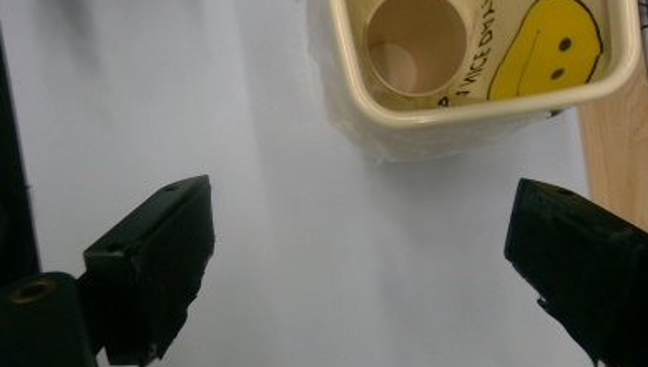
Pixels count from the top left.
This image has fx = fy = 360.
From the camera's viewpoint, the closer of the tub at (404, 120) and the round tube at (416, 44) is the tub.
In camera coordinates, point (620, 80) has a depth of 18.6 cm.
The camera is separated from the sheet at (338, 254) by 32.7 cm.
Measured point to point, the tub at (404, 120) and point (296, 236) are 17.8 cm apart.
